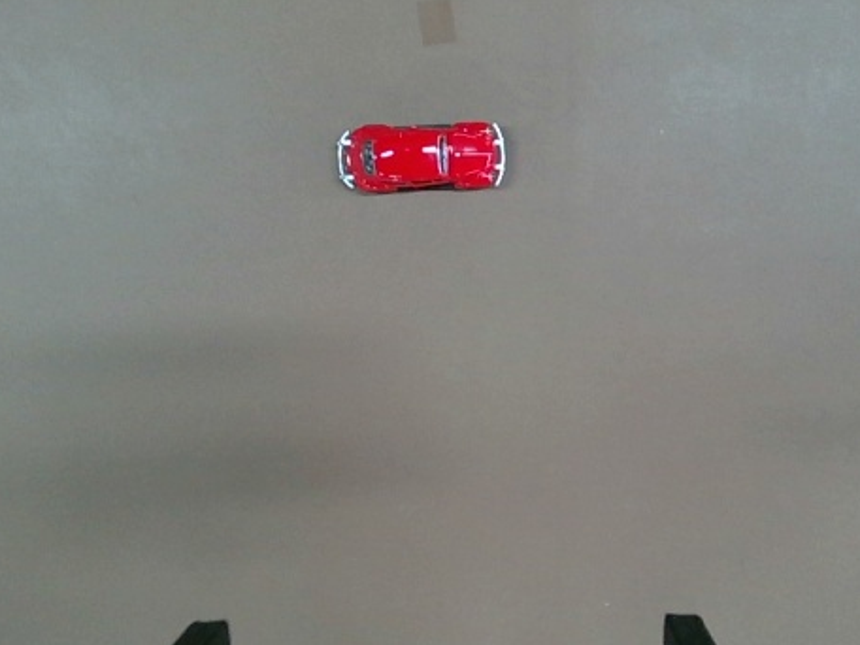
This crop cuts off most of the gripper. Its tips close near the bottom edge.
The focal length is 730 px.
Query: would 50 cm of forward travel leave the gripper short of the red beetle toy
Options: No | Yes
Result: No
Query: State the lateral offset of the red beetle toy with respect to the gripper tips.
Options: left by 4.4 cm | right by 4.4 cm
Result: left by 4.4 cm
